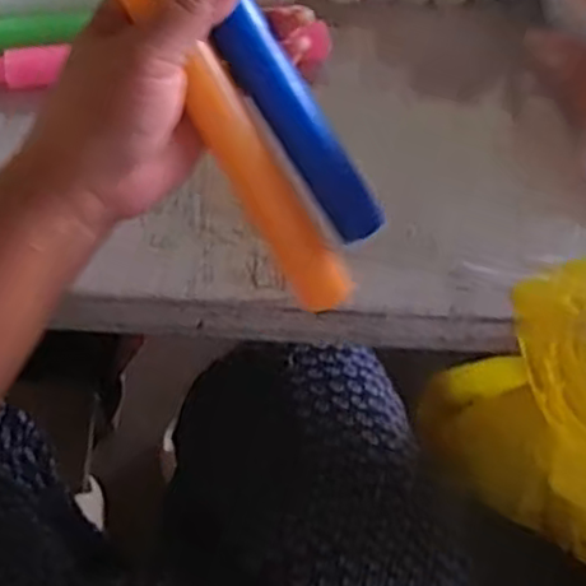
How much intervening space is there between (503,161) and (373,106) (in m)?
0.079

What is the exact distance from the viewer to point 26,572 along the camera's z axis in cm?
51.1

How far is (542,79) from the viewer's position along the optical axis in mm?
490

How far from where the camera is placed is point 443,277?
43.6cm

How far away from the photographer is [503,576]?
106.1 centimetres

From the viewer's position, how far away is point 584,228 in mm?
456

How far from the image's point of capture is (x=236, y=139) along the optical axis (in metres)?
0.328

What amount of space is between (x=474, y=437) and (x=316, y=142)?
356 millimetres

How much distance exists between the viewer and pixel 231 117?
32.3 cm

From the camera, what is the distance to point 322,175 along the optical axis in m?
0.343

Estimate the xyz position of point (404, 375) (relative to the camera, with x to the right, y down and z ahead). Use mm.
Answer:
(111, 78, 877)

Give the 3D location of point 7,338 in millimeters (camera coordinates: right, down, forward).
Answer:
(-110, 17, 306)

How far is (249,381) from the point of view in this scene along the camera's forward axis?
0.653 m

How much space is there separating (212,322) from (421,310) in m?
0.109

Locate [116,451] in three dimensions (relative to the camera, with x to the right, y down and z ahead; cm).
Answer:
(-24.7, 21.1, 113.9)
